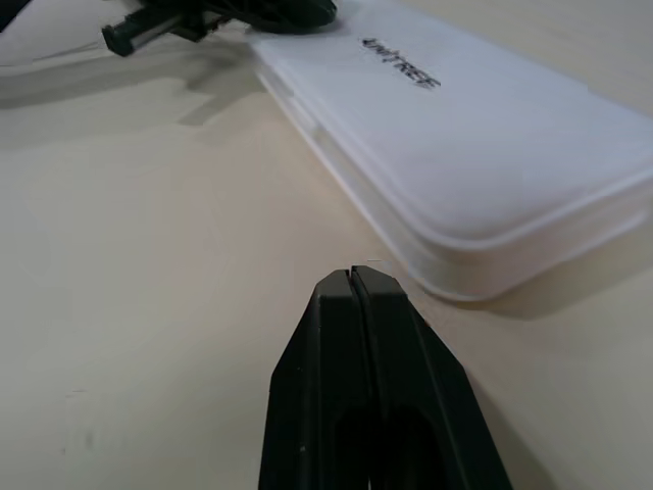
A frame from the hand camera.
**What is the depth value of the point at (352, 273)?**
Around 3.5 inches

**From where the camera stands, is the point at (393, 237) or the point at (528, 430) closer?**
The point at (528, 430)

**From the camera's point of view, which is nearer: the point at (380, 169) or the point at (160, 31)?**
The point at (380, 169)

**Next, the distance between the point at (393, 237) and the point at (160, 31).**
Around 6.4 inches

